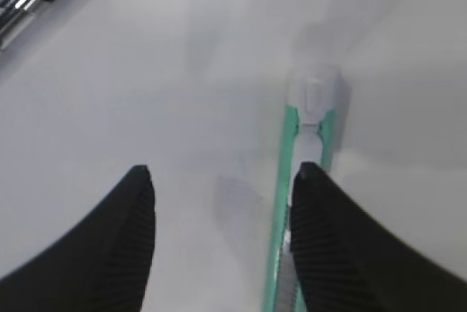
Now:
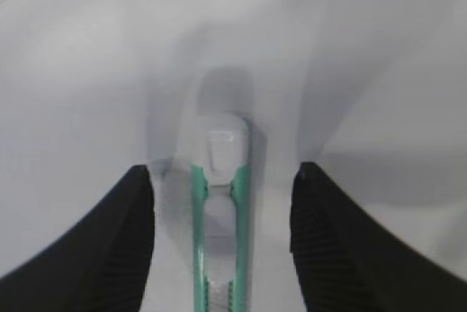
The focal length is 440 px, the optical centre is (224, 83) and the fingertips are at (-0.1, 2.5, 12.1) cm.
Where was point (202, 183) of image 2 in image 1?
[294, 122]
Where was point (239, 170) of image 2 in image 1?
[327, 113]
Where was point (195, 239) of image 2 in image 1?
[279, 177]
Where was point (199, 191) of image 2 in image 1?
[291, 128]
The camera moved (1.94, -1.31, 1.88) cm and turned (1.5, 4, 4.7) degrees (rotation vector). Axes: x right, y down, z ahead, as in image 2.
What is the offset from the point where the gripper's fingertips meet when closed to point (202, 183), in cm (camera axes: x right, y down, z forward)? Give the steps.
Match in image 1: (294, 122)
Lens distortion: small
Corrected for the turn = (294, 122) rotated by (-1.5, -4, -4.7) degrees = (266, 129)
Disparity in x = 266 - 202 = 64 px
Pixels from centre = 266 - 224 = 42 px
Depth = (focal length * move right - pixels from centre * move ahead) / disparity = (440 * 1.94 - 42 * 1.88) / 64 = (853.6 - 78.96) / 64 = 774.64 / 64 = 12.1 cm
Right of the camera = (x - centre x) * depth / focal length = (202 - 224) * 12.1 / 440 = -0.6 cm
Down from the camera = (y - centre y) * depth / focal length = (183 - 83) * 12.1 / 440 = 2.8 cm
From the fingertips = (right, down, depth) - fingertips = (-0.6, 2.8, 12.1) - (-0.1, 2.5, 12.1) = (-0.5, 0.3, 0.0) cm
Between the fingers? yes
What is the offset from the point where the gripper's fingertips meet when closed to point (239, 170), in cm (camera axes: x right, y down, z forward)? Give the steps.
Match in image 1: (327, 113)
Lens distortion: small
Corrected for the turn = (327, 113) rotated by (-1.5, -4, -4.7) degrees = (298, 117)
Disparity in x = 298 - 239 = 59 px
Pixels from centre = 298 - 224 = 74 px
Depth = (focal length * move right - pixels from centre * move ahead) / disparity = (440 * 1.94 - 74 * 1.88) / 59 = (853.6 - 139.12) / 59 = 714.48 / 59 = 12.1 cm
Right of the camera = (x - centre x) * depth / focal length = (239 - 224) * 12.1 / 440 = 0.4 cm
Down from the camera = (y - centre y) * depth / focal length = (170 - 83) * 12.1 / 440 = 2.4 cm
From the fingertips = (right, down, depth) - fingertips = (0.4, 2.4, 12.1) - (-0.1, 2.5, 12.1) = (0.5, -0.1, 0.0) cm
Between the fingers? yes
